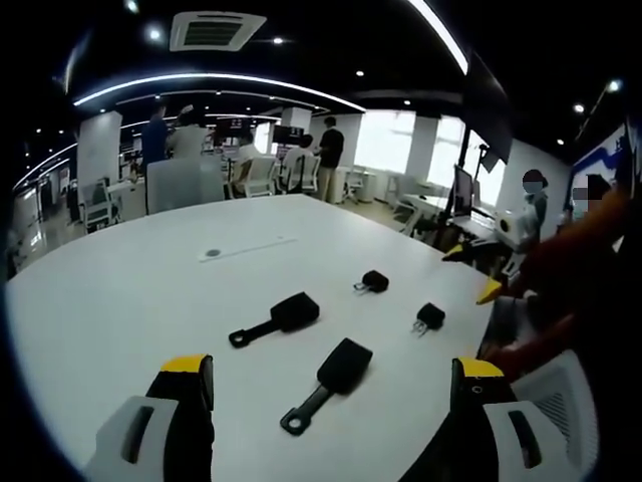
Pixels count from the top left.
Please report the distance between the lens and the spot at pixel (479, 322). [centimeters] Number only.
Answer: 38.0
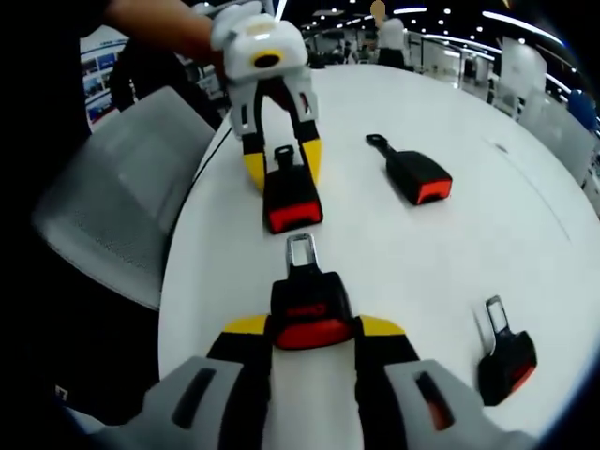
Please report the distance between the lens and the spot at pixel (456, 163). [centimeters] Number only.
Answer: 21.6
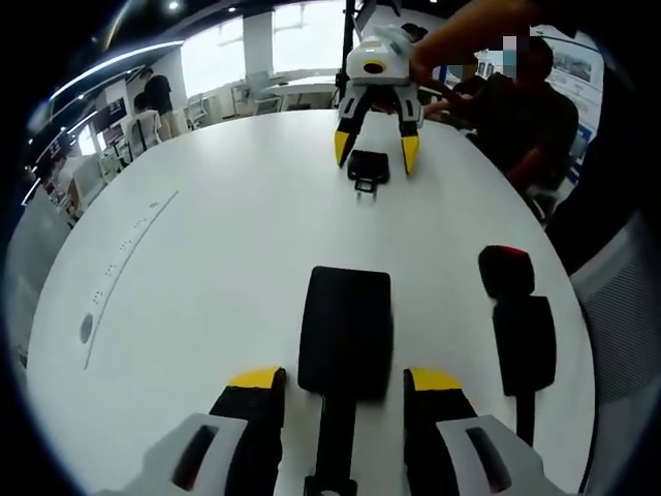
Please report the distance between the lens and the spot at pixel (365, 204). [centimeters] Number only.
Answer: 22.6
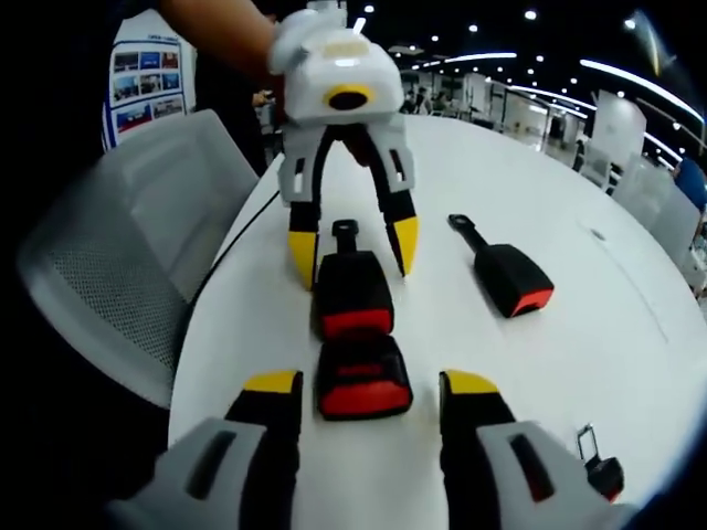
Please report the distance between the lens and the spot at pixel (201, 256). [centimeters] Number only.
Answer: 24.3
